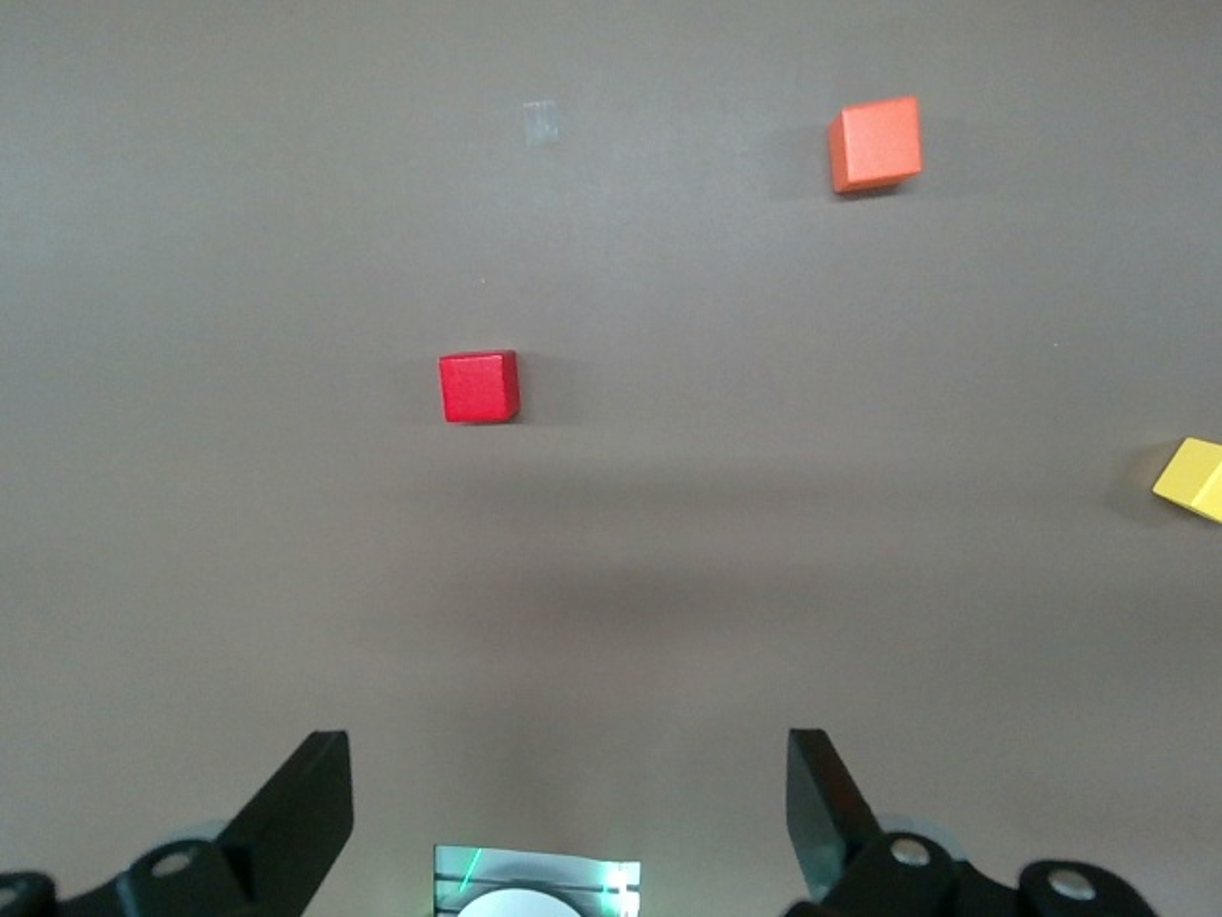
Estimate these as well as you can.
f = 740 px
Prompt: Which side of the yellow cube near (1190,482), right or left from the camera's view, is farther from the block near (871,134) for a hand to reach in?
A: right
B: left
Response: A

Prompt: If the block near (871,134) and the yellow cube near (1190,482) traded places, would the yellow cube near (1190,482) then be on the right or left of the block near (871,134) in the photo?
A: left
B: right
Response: A

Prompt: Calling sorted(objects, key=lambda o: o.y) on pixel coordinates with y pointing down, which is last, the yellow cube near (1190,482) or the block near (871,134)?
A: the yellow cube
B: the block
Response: A

